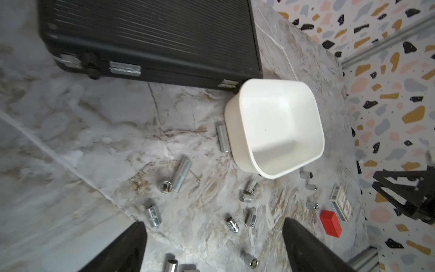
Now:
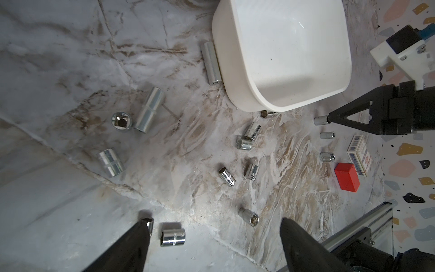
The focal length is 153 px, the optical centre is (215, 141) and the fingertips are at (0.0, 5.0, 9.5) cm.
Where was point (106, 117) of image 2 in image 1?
[151, 181]
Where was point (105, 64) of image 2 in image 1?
[155, 143]
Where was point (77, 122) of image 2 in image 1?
[133, 185]
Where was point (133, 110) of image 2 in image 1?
[169, 174]
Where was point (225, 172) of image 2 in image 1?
[231, 221]
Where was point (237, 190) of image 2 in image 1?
[240, 236]
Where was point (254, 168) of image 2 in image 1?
[253, 218]
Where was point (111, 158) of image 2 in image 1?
[154, 212]
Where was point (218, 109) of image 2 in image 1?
[227, 170]
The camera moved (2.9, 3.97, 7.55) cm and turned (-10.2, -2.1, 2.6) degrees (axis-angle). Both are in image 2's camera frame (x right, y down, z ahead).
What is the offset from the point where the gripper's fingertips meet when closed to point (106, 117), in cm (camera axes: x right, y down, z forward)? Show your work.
In image 1: (151, 181)
Lens distortion: small
With the camera's turn undone = (151, 181) rotated by (10.2, 2.1, -2.6) degrees = (161, 155)
Shift in x = 161 - 106 = 55 px
Pixels from centre = 161 - 215 = -54 px
Depth = (focal length * move right - pixels from centre * move ahead) / shift = (153 * 2.9 - (-54) * 7.55) / 55 = (443.7 - (-407.7)) / 55 = 851.4 / 55 = 15.5 cm
Right of the camera = (x - centre x) * depth / focal length = (106 - 215) * 15.5 / 153 = -11.0 cm
Down from the camera = (y - centre y) * depth / focal length = (117 - 141) * 15.5 / 153 = -2.4 cm
From the fingertips = (right, down, depth) - fingertips = (-11.0, -2.4, 15.5) - (0.0, 5.0, 9.5) = (-11.0, -7.4, 6.0) cm
Would the fingertips close on that exact spot? no
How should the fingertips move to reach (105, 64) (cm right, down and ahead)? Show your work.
In image 1: (155, 143)
Lens distortion: small
With the camera's turn undone = (155, 143) rotated by (10.2, 2.1, -2.6) degrees = (160, 118)
Shift in x = 160 - 105 = 55 px
Pixels from centre = 160 - 215 = -55 px
Depth = (focal length * move right - pixels from centre * move ahead) / shift = (153 * 2.9 - (-55) * 7.55) / 55 = (443.7 - (-415.25)) / 55 = 858.95 / 55 = 15.6 cm
Right of the camera: about -11.2 cm
Down from the camera: about -7.4 cm
From the fingertips = (right, down, depth) - fingertips = (-11.2, -7.4, 15.6) - (0.0, 5.0, 9.5) = (-11.2, -12.4, 6.1) cm
Would the fingertips close on that exact spot? no
